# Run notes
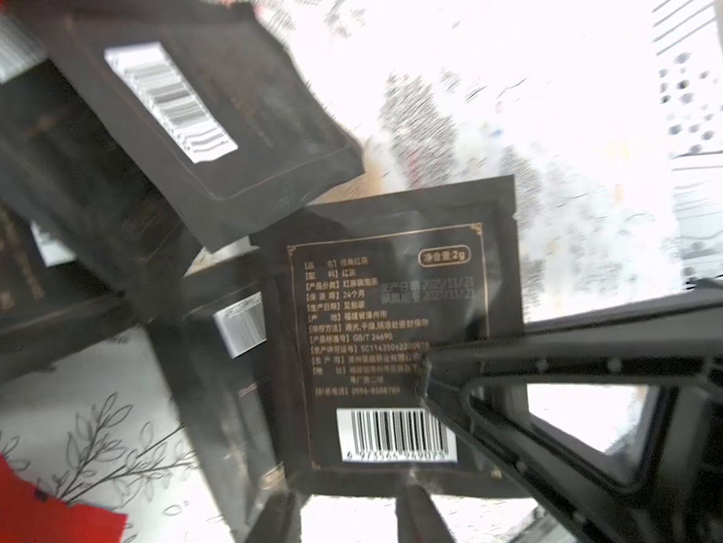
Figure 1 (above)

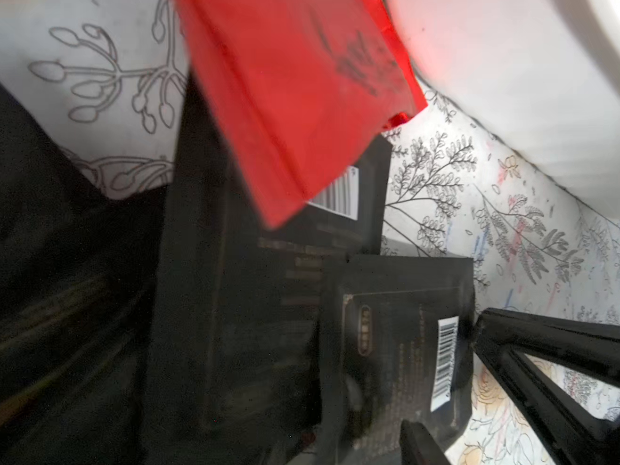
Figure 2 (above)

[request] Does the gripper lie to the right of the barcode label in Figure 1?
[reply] Yes
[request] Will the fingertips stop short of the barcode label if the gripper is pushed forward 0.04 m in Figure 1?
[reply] Yes
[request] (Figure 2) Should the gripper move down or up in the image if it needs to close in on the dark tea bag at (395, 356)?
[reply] Up
